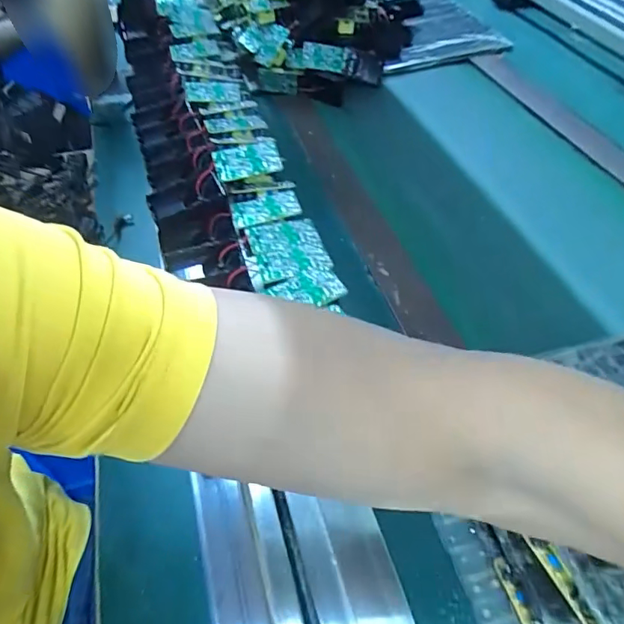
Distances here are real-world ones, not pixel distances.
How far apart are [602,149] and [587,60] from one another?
5.64 inches

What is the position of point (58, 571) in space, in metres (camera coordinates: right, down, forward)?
(-0.223, 0.228, 0.448)

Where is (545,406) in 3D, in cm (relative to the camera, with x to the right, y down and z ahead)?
(8.7, 3.6, 19.1)

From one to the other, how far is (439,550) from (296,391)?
246 millimetres

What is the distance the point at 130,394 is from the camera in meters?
0.173

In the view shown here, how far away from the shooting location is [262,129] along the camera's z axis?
22.12 inches

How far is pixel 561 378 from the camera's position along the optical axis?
19.5cm

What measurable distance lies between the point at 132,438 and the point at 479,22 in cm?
103.3

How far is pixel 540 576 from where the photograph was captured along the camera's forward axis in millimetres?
310

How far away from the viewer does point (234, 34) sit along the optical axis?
0.852 meters

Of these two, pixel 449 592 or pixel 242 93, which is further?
pixel 242 93

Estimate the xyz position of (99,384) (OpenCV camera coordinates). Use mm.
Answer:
(-71, 24, 171)

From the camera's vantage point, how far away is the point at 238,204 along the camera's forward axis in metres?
0.493

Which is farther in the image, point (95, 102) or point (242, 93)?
point (95, 102)

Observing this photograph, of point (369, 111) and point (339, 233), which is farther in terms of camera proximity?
point (369, 111)

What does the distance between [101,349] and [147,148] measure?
1.534 ft

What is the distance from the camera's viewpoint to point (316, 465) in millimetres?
185

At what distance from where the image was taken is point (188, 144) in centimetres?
56.6

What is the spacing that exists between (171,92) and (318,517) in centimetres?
54.0

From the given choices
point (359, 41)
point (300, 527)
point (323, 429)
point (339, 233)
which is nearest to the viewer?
point (323, 429)

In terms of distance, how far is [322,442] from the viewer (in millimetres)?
183

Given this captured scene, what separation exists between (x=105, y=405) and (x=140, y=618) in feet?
0.875

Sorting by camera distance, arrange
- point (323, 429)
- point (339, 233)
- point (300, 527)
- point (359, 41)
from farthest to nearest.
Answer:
point (359, 41)
point (339, 233)
point (300, 527)
point (323, 429)
